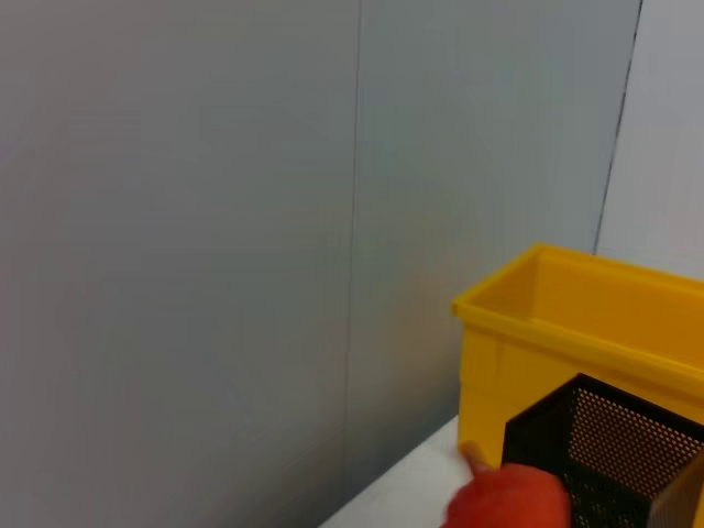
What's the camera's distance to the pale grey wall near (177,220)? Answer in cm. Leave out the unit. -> 32.4
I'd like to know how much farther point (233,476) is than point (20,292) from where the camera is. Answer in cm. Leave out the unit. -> 12.7
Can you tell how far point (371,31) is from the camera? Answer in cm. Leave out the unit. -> 37.6
